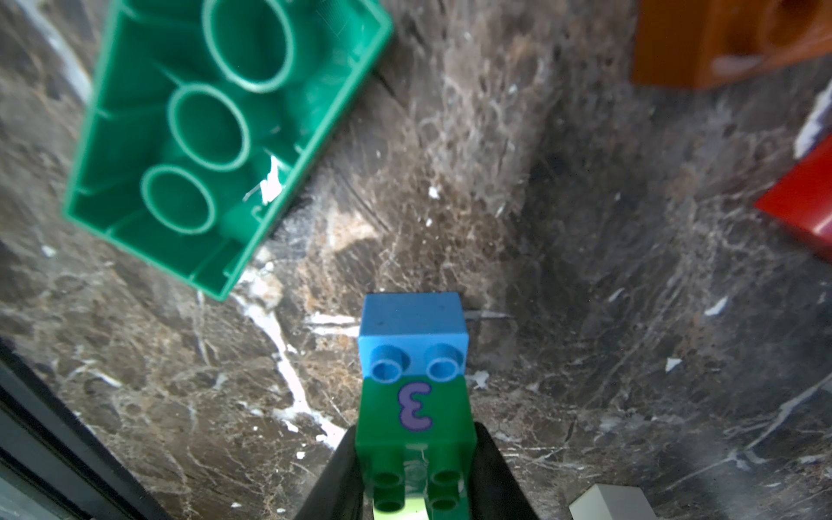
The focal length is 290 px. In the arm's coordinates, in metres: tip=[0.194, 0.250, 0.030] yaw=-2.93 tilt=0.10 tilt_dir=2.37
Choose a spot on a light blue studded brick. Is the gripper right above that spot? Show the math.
Light blue studded brick: at (412, 321)
Going straight down, the gripper lands at: (413, 433)
Offset right in the picture ≈ 0.000 m
Offset up in the picture ≈ 0.036 m
Picture right, in the arm's axes = (cos(yaw), sin(yaw)) = (cos(-2.93), sin(-2.93)) = (-0.978, -0.210)
Picture up, in the arm's axes = (-sin(yaw), cos(yaw)) = (0.210, -0.978)
Move = offset right × picture right + offset up × picture up = 0.000 × (-0.978, -0.210) + 0.036 × (0.210, -0.978) = (0.008, -0.035) m
Goal = tip + move = (0.194, 0.250) + (0.008, -0.035) = (0.202, 0.215) m
Length of the move = √(0.008² + (-0.035)²) = 0.036 m
Lined up (within 0.02 m)? 0.036 ≥ 0.02, so no
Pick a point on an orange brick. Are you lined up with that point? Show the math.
Orange brick: at (703, 46)
Going straight down, the gripper lands at: (413, 433)
Offset right in the picture ≈ 0.050 m
Offset up in the picture ≈ 0.098 m
Picture right, in the arm's axes = (cos(yaw), sin(yaw)) = (cos(-2.93), sin(-2.93)) = (-0.978, -0.210)
Picture up, in the arm's axes = (-sin(yaw), cos(yaw)) = (0.210, -0.978)
Move = offset right × picture right + offset up × picture up = 0.050 × (-0.978, -0.210) + 0.098 × (0.210, -0.978) = (-0.028, -0.106) m
Goal = tip + move = (0.194, 0.250) + (-0.028, -0.106) = (0.166, 0.144) m
Length of the move = √((-0.028)² + (-0.106)²) = 0.110 m
Lined up (within 0.02 m)? 0.110 ≥ 0.02, so no
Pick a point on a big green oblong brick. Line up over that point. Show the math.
Big green oblong brick: at (216, 134)
Going straight down, the gripper lands at: (413, 433)
Offset right in the picture ≈ -0.037 m
Offset up in the picture ≈ 0.084 m
Picture right, in the arm's axes = (cos(yaw), sin(yaw)) = (cos(-2.93), sin(-2.93)) = (-0.978, -0.210)
Picture up, in the arm's axes = (-sin(yaw), cos(yaw)) = (0.210, -0.978)
Move = offset right × picture right + offset up × picture up = -0.037 × (-0.978, -0.210) + 0.084 × (0.210, -0.978) = (0.054, -0.074) m
Goal = tip + move = (0.194, 0.250) + (0.054, -0.074) = (0.248, 0.176) m
Length of the move = √(0.054² + (-0.074)²) = 0.092 m
Lined up already (within 0.02 m)? 0.092 ≥ 0.02, so no
